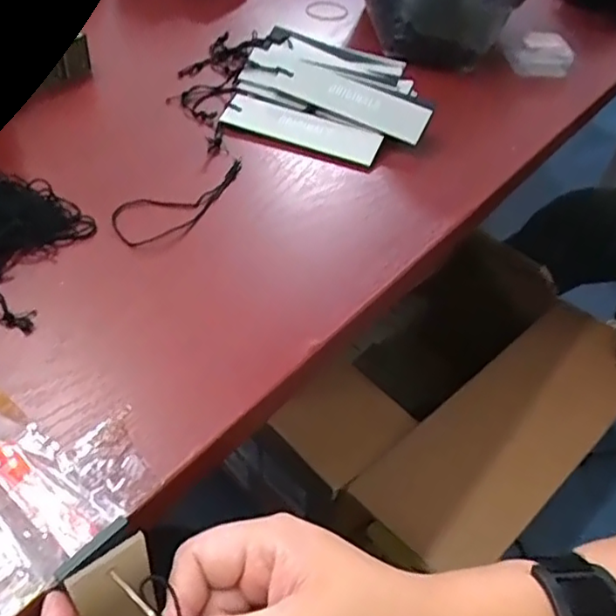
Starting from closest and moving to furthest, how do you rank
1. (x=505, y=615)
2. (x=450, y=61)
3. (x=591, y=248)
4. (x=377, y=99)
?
(x=505, y=615) → (x=377, y=99) → (x=450, y=61) → (x=591, y=248)

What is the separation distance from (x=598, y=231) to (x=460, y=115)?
16.07 inches

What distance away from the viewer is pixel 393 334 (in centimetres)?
125.7

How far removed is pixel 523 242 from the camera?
116.7 centimetres

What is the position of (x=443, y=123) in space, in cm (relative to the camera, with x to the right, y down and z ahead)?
(18.0, -24.5, 80.8)

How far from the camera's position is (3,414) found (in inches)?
11.31

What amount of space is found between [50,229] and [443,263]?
78.2 cm

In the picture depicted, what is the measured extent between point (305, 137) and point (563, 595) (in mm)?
353

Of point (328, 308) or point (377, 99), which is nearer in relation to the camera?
point (377, 99)

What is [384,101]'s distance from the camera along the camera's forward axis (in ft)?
1.605

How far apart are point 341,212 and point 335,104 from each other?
8.7 centimetres

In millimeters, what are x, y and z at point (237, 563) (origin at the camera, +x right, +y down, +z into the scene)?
(-28, 103, 245)

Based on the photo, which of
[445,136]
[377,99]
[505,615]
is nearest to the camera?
[505,615]

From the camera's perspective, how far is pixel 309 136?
0.477 m

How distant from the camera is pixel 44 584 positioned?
9.27 inches

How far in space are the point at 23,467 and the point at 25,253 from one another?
0.153 meters

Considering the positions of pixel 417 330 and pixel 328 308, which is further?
pixel 417 330

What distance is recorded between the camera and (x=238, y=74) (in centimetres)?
52.6

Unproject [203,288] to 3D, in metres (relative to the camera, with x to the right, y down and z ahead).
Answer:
(-0.109, -0.021, 0.637)

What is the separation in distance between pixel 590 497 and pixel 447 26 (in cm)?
103.3

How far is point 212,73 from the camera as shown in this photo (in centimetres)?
56.4

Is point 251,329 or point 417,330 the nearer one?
point 251,329

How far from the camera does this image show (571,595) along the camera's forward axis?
258 millimetres
